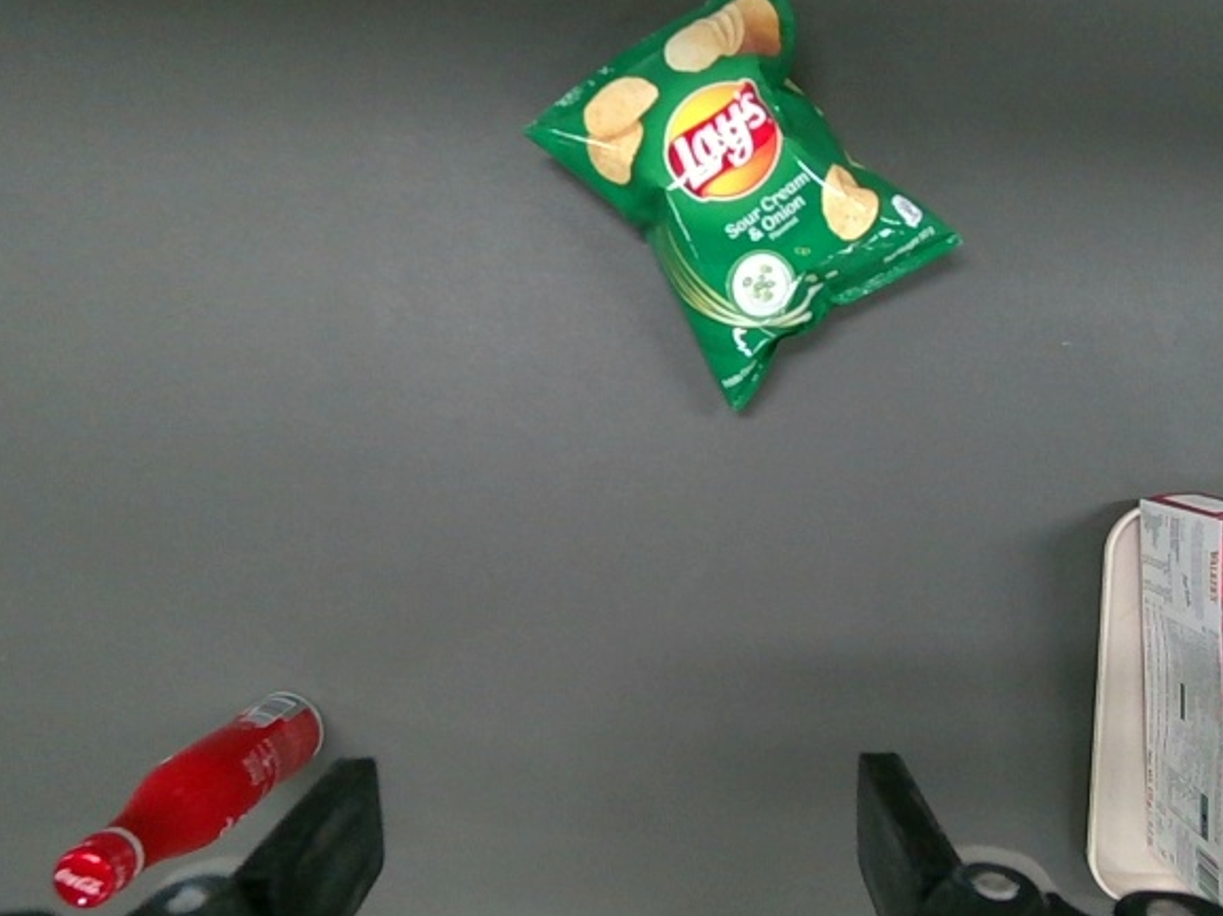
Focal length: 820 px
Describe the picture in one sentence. A green bag of Lay's Sour Cream & Onion chips, a red Coca-Cola bottle, and a box in a pale tray lie on a gray surface, with two black gripper fingers at the bottom edge.
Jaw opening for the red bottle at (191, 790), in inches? 2.0 inches.
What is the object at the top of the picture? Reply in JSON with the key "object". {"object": "bag of chips"}
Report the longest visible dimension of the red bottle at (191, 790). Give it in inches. 7.2 inches.
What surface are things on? They are on a plain, dark gray surface.
